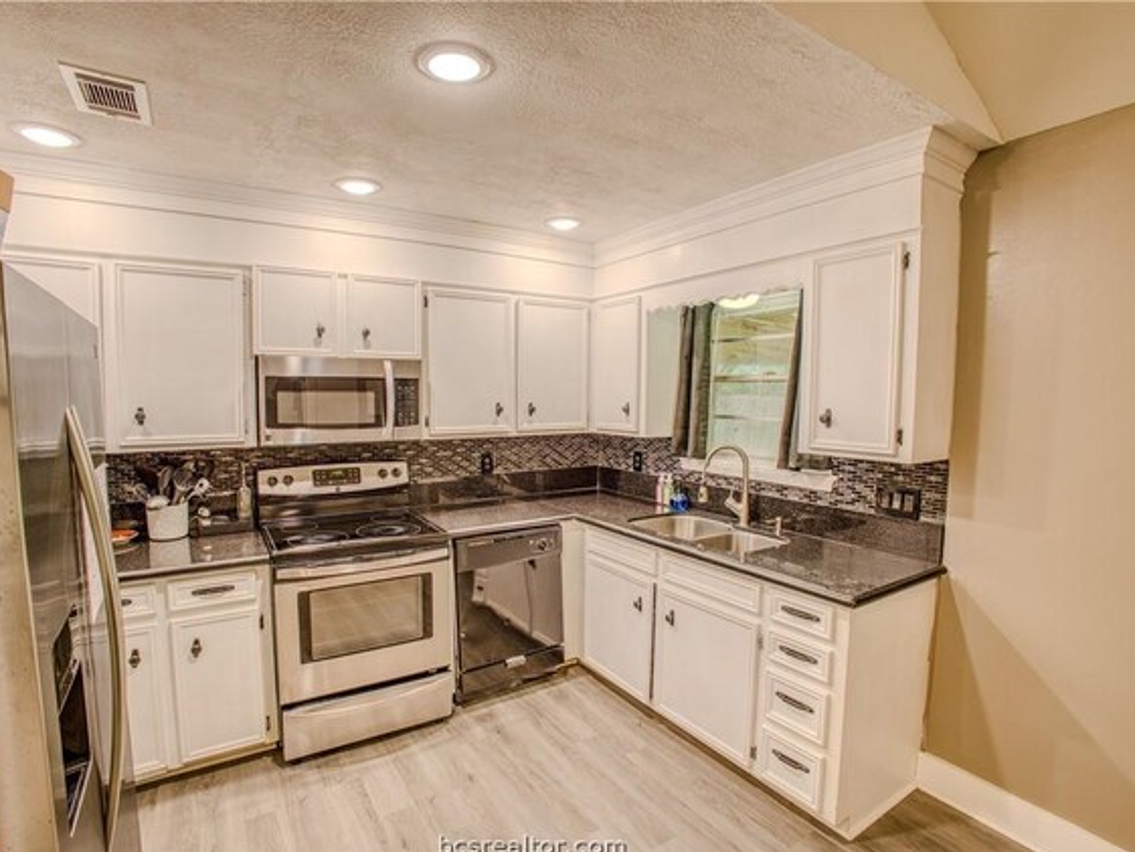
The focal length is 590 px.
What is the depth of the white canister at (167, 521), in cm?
259.2
